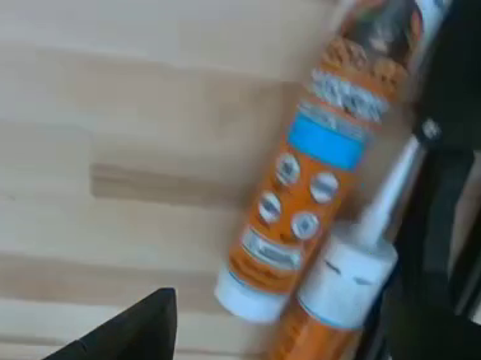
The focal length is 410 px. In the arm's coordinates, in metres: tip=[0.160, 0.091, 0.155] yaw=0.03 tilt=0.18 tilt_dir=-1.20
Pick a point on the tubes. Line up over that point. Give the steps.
Tubes: at (297, 218)
Where the gripper would land: (241, 119)
Offset right in the picture ≈ 0.030 m
Offset up in the picture ≈ -0.044 m
Picture right, in the arm's axes = (cos(yaw), sin(yaw)) = (cos(0.03), sin(0.03)) = (1.000, 0.030)
Picture up, in the arm's axes = (-sin(yaw), cos(yaw)) = (-0.030, 1.000)
Move = offset right × picture right + offset up × picture up = 0.030 × (1.000, 0.030) + (-0.044) × (-0.030, 1.000) = (0.031, -0.043) m
Target = tip + move = (0.160, 0.091) + (0.031, -0.043) = (0.191, 0.048) m
Distance to move = √(0.031² + (-0.043)²) = 0.053 m
Lined up before the move (within 0.02 m)? 0.053 ≥ 0.02, so no
